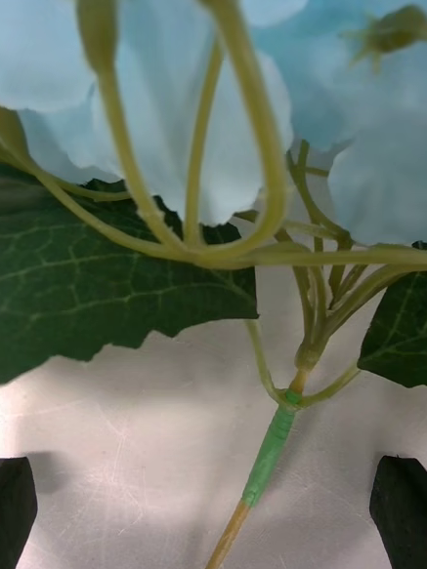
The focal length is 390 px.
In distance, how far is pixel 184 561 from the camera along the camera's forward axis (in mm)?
111

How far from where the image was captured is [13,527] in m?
0.092

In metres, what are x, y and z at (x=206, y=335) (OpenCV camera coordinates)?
(-0.002, 0.014, 0.103)

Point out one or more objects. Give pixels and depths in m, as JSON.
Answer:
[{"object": "stem", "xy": [267, 456], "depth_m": 0.091}]

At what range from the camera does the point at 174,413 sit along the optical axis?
10.5 centimetres

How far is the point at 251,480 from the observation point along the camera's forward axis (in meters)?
0.095

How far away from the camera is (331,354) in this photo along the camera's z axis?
0.104 m

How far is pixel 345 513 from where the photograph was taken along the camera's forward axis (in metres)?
0.109

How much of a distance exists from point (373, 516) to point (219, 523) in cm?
4.3

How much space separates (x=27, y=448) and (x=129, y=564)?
4.5 centimetres

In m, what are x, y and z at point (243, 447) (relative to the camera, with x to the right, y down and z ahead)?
(0.008, 0.045, 0.107)

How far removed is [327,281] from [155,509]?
82 millimetres

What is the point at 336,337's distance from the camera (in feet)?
0.339

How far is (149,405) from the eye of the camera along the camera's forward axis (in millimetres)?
105

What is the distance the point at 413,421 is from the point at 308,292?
2.25 inches
